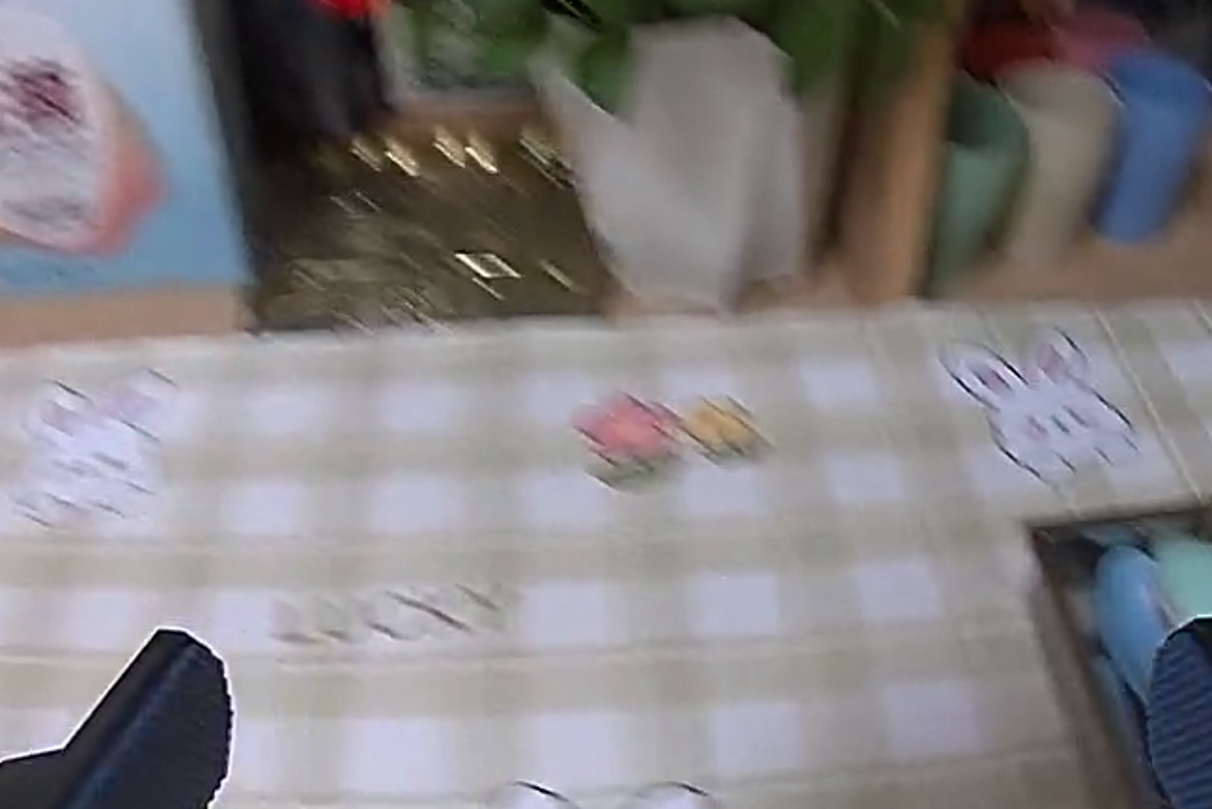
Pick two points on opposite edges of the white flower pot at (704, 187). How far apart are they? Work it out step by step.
Actual size ≈ 14.0 cm
Edge pixels: (584, 207), (842, 107)
Size in pixels = √((842 − 584)² + (207 − 107)²) = 277 px
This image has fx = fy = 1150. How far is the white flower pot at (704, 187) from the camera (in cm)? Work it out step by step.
Depth = focal length × actual size ÷ size in pixels = 1150 × 14.0 ÷ 277 = 58.1 cm
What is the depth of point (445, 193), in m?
0.718
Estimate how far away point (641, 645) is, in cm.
42.8
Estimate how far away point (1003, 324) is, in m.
0.587
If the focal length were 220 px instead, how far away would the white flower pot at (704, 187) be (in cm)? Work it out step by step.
Depth = focal length × actual size ÷ size in pixels = 220 × 14.0 ÷ 277 = 11.1 cm
